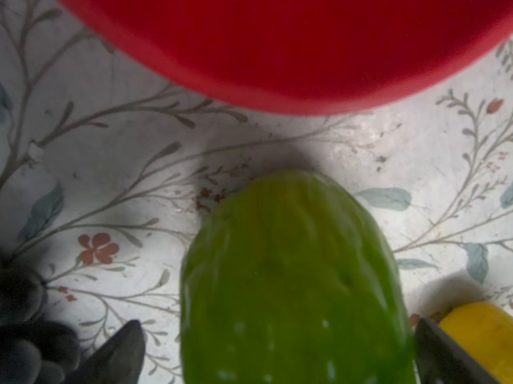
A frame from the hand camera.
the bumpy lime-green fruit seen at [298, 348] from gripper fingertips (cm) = 3.9
